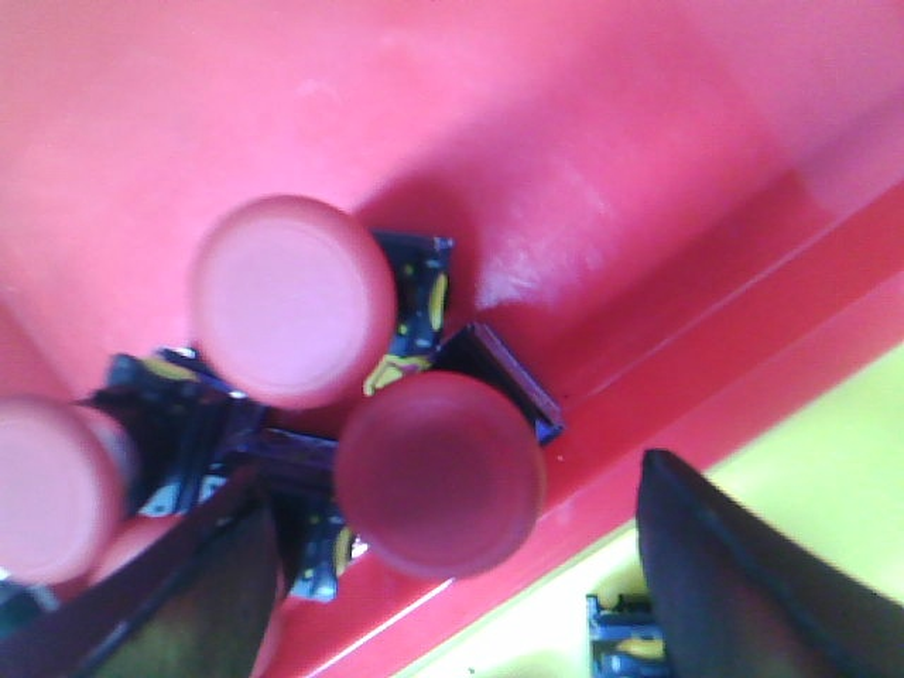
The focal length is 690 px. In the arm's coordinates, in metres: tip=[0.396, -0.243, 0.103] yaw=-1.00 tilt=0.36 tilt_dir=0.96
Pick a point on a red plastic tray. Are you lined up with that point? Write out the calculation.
Red plastic tray: pixel (664, 184)
Going straight down, the gripper lands at: (469, 504)
Error right in the image ≈ 0.044 m
Error up in the image ≈ 0.065 m
Image right, in the arm's axes = (cos(yaw), sin(yaw)) = (cos(-1.00), sin(-1.00)) = (0.540, -0.841)
Image up, in the arm's axes = (-sin(yaw), cos(yaw)) = (0.841, 0.540)
Move = error right * image right + error up * image up = 0.044 * (0.540, -0.841) + 0.065 * (0.841, 0.540) = (0.078, -0.002) m
Goal = tip + move = (0.396, -0.243) + (0.078, -0.002) = (0.474, -0.245) m
Length of the move = sqrt(0.078^2 + (-0.002)^2) = 0.078 m
Lined up (within 0.02 m)? 0.078 >= 0.02, so no
